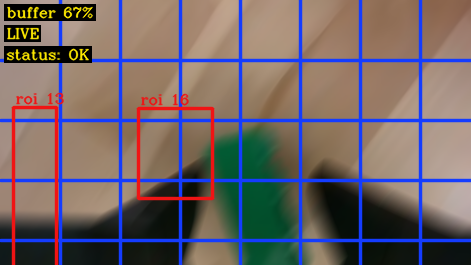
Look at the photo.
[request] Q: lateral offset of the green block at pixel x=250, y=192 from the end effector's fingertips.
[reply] 0.4 centimeters left
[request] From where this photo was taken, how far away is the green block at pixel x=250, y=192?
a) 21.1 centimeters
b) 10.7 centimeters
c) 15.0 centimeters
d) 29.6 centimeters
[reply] b
